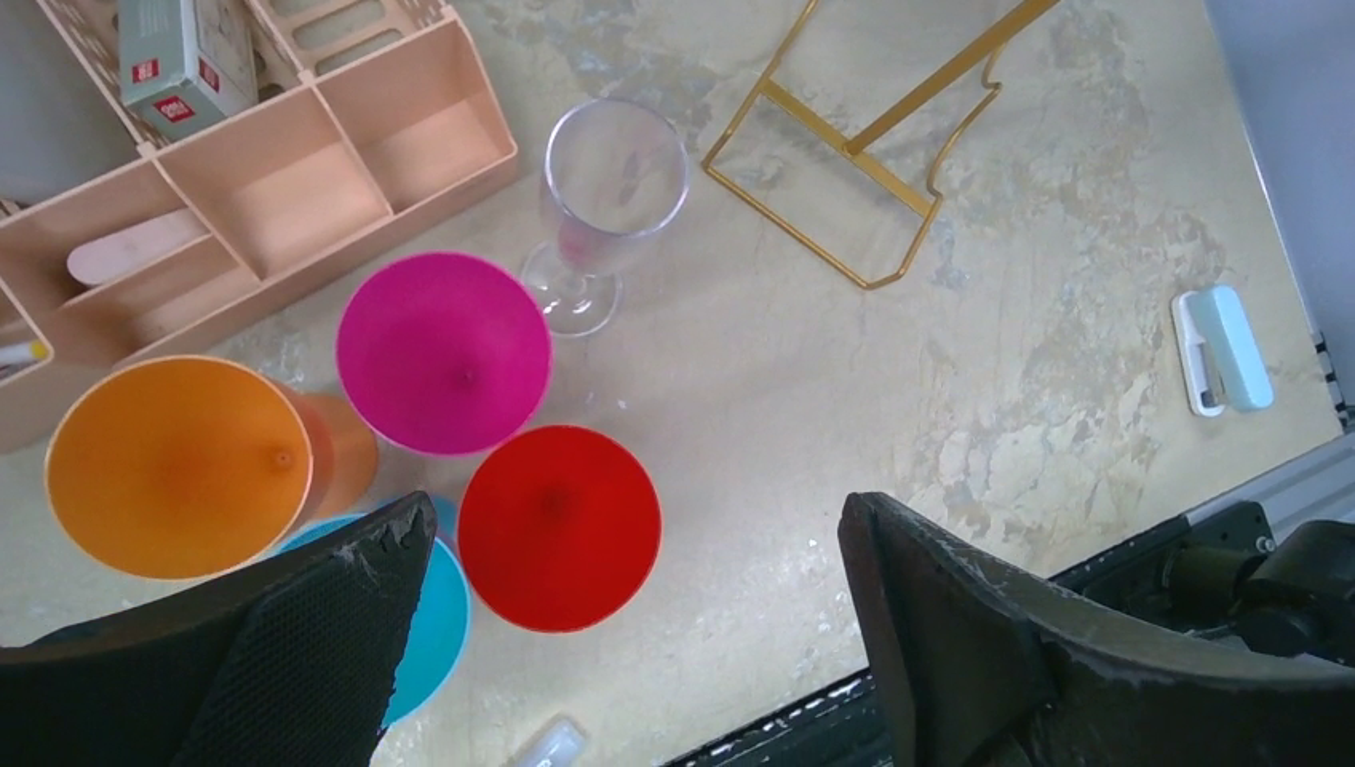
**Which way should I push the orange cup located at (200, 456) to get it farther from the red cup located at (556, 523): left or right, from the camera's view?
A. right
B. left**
B.

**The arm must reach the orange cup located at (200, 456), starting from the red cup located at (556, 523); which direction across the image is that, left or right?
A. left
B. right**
A.

